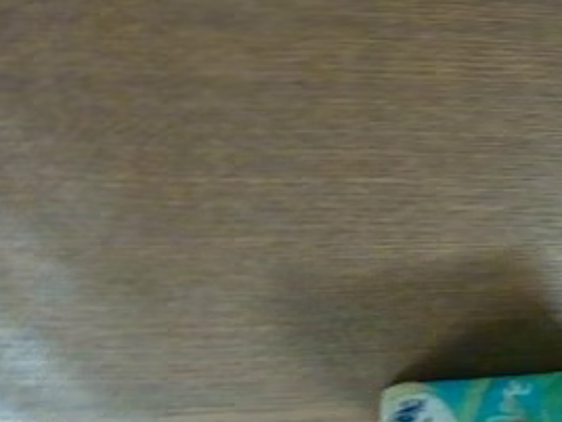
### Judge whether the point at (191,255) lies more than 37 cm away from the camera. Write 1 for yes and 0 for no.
0

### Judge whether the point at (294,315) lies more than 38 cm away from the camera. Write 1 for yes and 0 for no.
0

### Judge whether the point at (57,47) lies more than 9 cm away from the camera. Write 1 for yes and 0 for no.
1

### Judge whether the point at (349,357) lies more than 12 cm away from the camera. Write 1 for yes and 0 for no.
1

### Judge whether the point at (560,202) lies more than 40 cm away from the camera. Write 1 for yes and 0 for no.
0

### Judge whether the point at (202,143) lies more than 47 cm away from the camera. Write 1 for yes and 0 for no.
0

